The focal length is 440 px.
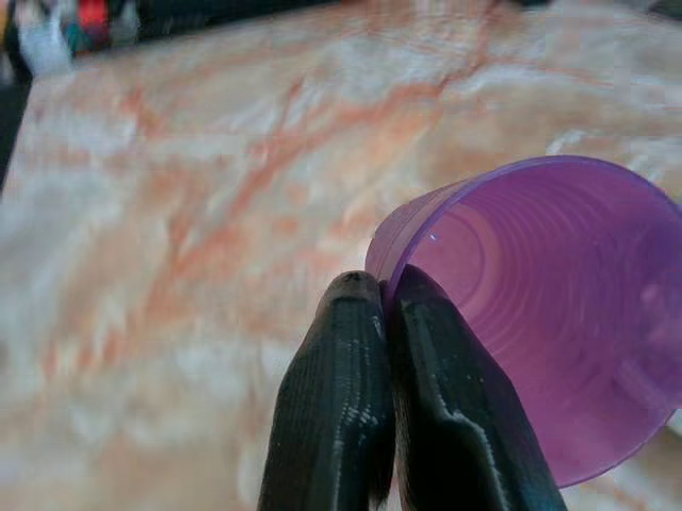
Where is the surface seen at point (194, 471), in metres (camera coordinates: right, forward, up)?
(-0.082, 0.240, -0.118)

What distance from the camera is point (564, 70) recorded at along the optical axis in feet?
1.682

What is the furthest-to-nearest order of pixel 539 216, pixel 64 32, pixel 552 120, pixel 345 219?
pixel 64 32, pixel 552 120, pixel 345 219, pixel 539 216

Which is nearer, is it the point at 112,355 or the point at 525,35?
the point at 112,355

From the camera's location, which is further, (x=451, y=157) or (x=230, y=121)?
(x=230, y=121)

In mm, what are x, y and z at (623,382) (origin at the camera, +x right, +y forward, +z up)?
(74, 114, -33)

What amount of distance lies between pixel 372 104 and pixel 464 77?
0.404ft

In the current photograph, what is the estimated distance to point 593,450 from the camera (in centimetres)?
10.8

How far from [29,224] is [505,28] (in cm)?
63.8

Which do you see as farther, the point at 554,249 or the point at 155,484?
the point at 155,484

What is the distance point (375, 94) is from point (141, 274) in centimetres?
32.7

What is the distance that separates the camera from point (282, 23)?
74.0 centimetres

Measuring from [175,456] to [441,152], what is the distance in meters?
0.333

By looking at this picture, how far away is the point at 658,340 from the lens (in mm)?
109

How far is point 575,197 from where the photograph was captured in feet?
0.395

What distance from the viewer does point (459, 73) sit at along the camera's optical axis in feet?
1.715

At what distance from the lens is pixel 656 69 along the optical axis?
1.631 feet

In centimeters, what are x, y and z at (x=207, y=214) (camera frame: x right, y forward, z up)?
(-12.2, 38.8, 3.8)

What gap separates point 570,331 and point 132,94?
618mm

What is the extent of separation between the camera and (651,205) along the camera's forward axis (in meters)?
0.101

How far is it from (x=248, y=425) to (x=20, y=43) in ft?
4.039

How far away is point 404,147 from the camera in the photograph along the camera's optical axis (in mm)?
427

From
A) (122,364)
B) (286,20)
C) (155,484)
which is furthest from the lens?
(286,20)
